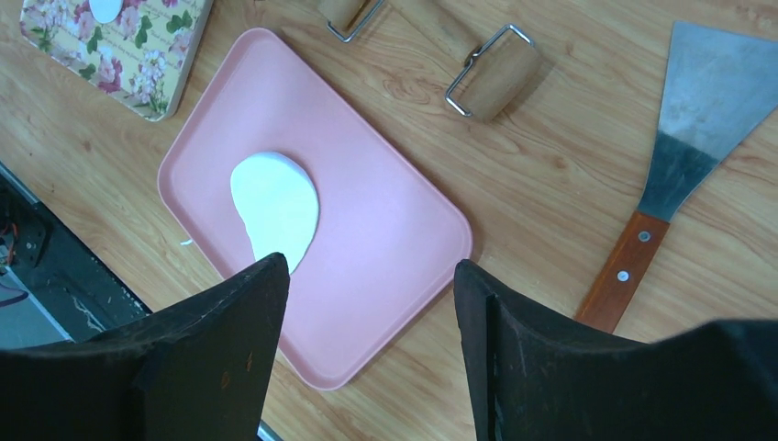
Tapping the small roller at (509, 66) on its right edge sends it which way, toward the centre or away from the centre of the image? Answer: toward the centre
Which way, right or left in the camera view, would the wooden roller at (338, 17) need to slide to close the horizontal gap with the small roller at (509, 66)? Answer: right
